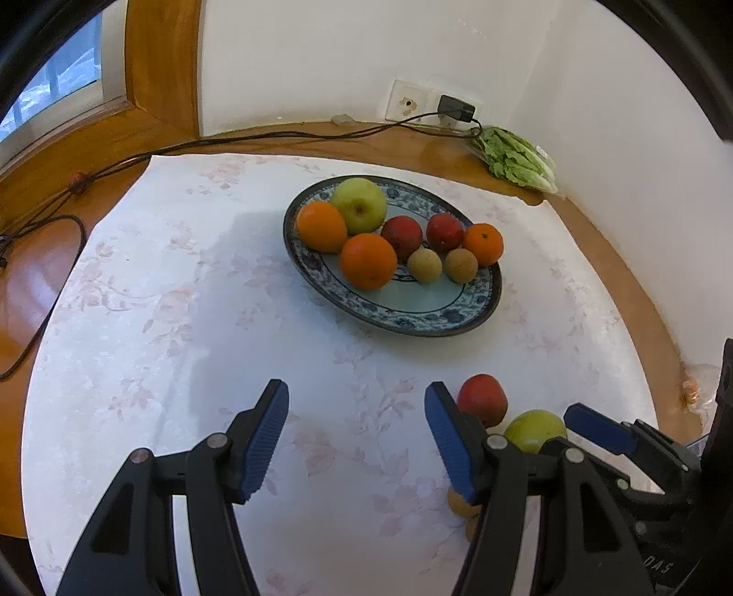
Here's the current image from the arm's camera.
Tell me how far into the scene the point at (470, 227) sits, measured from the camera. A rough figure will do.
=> It's roughly 8 inches from the lens.
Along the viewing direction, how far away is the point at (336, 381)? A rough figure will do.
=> Looks like 6 inches.
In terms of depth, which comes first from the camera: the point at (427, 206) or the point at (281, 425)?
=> Pretty sure it's the point at (281, 425).
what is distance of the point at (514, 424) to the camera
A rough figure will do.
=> The depth is 5 inches.
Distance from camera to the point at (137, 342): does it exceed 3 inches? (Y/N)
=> Y
